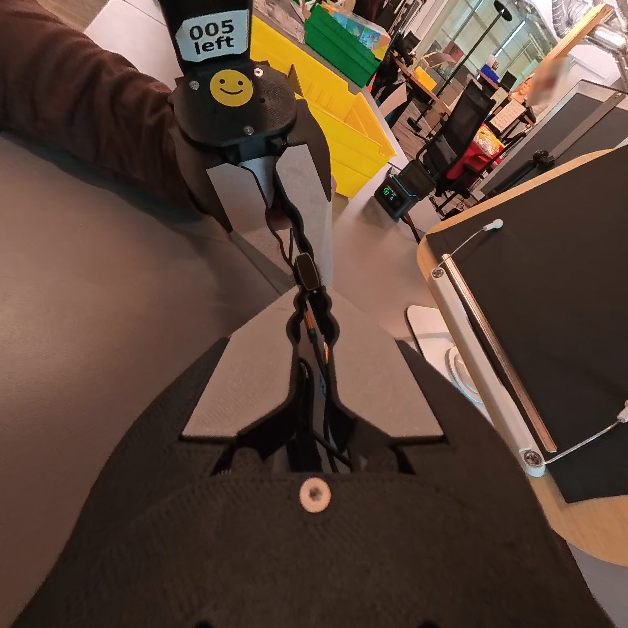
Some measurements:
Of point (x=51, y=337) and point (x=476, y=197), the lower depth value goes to point (x=51, y=337).
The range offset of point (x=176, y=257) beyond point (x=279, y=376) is 16 cm.
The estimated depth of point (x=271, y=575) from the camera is 4 cm.
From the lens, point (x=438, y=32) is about 495 cm away.
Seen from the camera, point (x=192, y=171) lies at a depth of 16 cm.
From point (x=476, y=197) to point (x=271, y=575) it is 100 cm.
